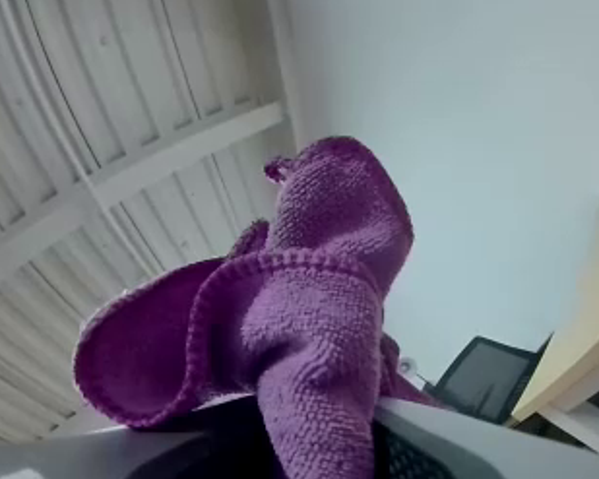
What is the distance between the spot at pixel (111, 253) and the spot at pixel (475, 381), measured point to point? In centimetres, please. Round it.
My estimate is 216 centimetres.

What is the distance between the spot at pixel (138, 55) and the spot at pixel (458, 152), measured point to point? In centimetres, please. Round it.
My estimate is 170 centimetres.

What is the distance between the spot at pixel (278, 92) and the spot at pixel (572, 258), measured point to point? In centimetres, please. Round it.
My estimate is 175 centimetres.

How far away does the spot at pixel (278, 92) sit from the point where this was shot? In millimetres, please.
Estimated at 1660 millimetres.

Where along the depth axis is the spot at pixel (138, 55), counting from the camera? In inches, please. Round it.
About 54 inches from the camera.

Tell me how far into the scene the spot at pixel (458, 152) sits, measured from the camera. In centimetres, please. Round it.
Roughly 113 centimetres from the viewpoint.

